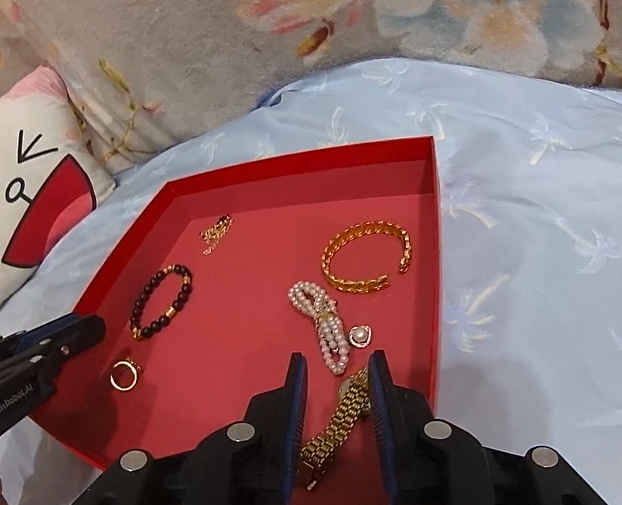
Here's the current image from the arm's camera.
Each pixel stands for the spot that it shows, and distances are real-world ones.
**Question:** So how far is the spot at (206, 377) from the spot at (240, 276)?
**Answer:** roughly 0.082 m

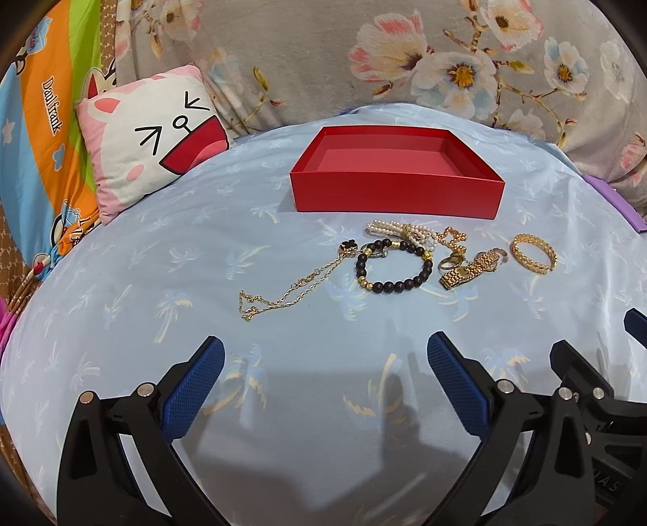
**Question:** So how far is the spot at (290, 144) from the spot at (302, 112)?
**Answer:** roughly 0.149 m

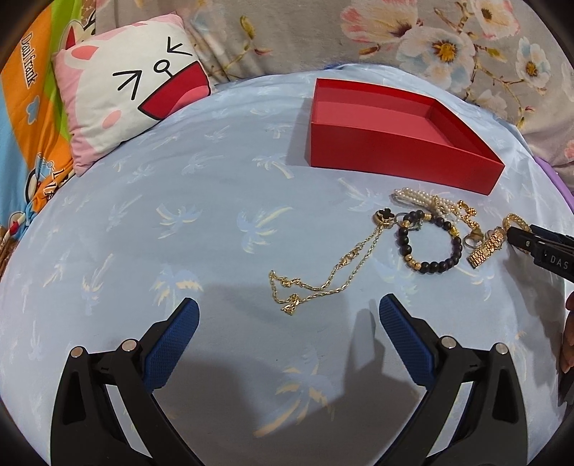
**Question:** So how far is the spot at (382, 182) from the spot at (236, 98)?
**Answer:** roughly 0.326 m

